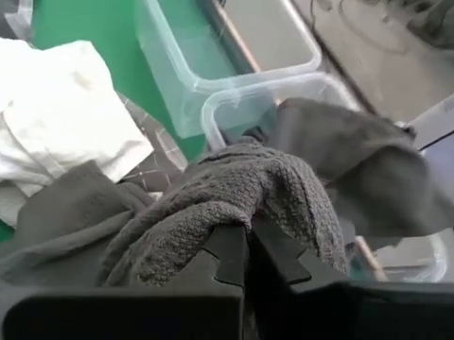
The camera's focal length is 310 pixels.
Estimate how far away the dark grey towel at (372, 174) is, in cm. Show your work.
Physical size ~ 20.4 cm
Endpoints: (291, 98), (435, 232)
Apparent size = sqrt((435 - 291)**2 + (232 - 98)**2) = 197 px
Distance from the camera = focal length * physical size / apparent size = 310 * 20.4 / 197 = 32.1 cm
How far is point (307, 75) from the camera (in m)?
0.355
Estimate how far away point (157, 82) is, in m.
0.469
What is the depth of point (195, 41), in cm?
53.6
